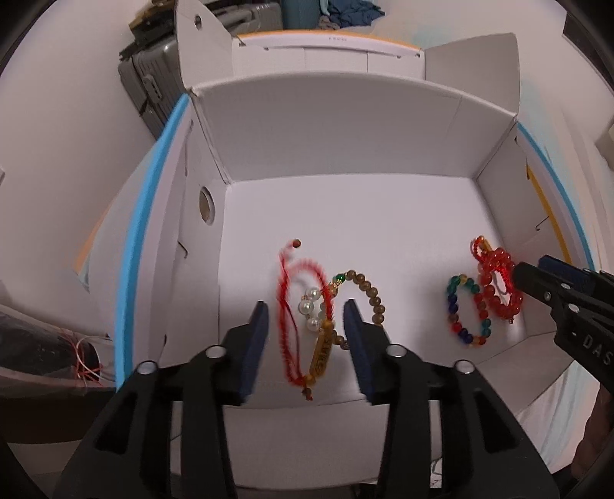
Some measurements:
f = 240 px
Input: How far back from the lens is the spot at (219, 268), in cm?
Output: about 20.6 cm
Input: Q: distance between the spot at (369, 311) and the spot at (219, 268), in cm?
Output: about 13.8 cm
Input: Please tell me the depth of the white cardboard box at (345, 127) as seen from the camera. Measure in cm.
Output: about 19.0 cm
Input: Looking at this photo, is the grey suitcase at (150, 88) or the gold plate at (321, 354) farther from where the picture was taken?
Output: the grey suitcase
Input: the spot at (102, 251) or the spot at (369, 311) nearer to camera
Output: the spot at (369, 311)
